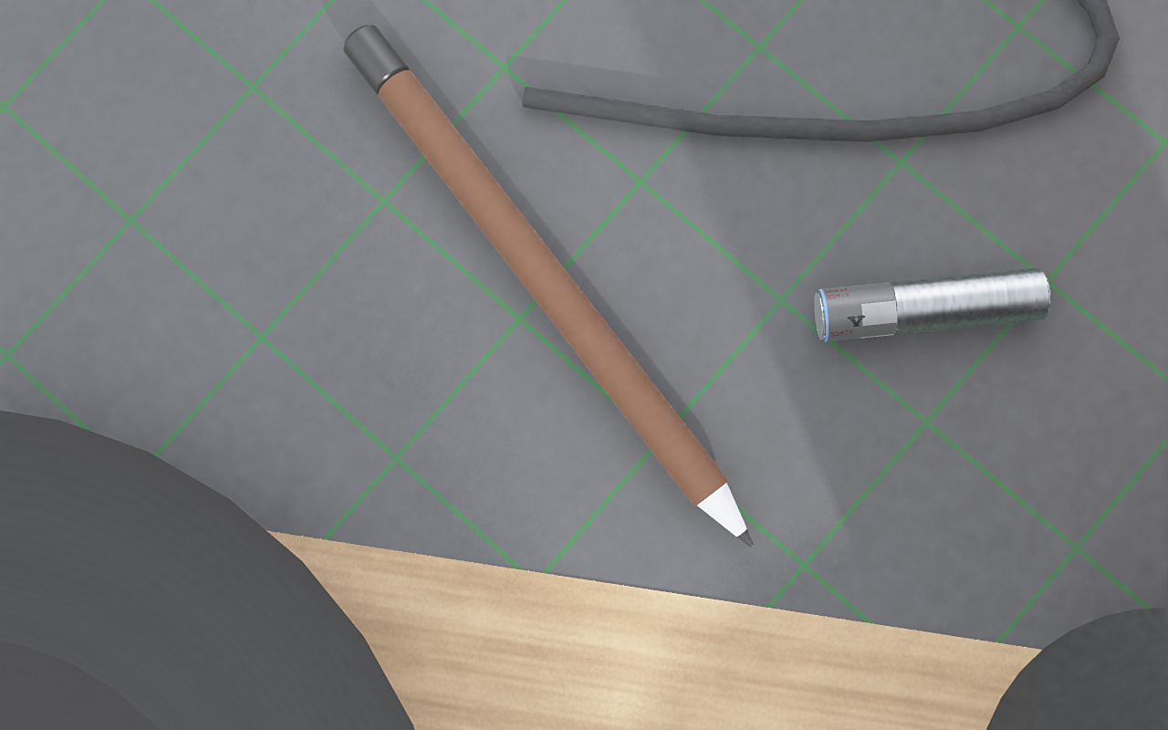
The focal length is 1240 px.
- the pen at [545, 278] z-depth: 247 millimeters
- the battery at [932, 304] range from camera: 241 millimeters
- pixel [1064, 203] z distance from camera: 253 millimeters
- measured depth of pixel [769, 699]: 244 millimeters
- camera-to-pixel [1060, 56] distance: 256 millimeters
